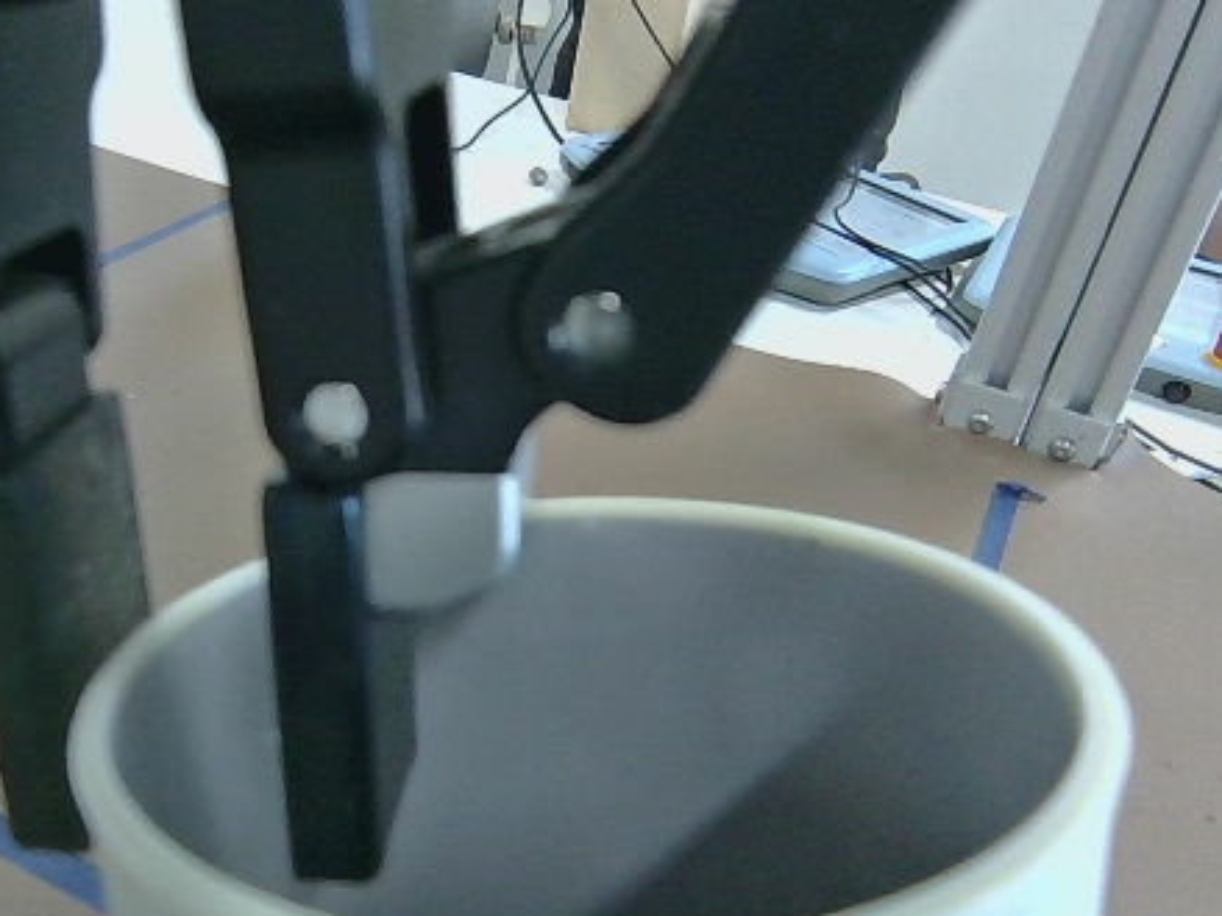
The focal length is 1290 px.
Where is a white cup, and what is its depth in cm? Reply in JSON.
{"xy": [744, 881], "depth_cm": 15.5}
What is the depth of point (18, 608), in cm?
10.5
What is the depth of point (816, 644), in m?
0.144
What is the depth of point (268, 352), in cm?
9.6
